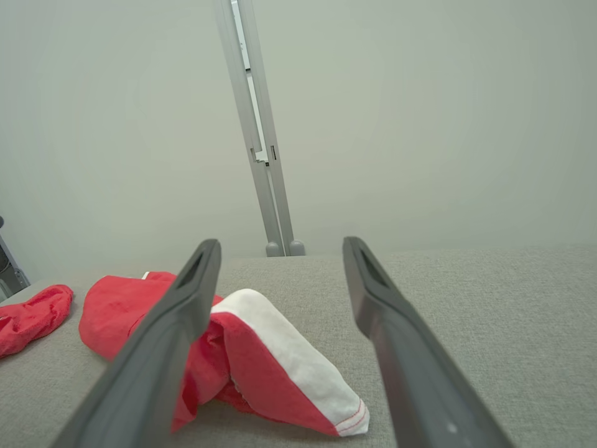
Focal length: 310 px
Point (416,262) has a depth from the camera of 43.9 centimeters.
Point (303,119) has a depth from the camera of 71.8 centimeters.
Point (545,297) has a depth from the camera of 33.5 centimeters.
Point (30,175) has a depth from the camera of 89.2 centimeters.
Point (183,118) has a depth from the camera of 75.5 centimeters.
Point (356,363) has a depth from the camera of 28.5 centimeters.
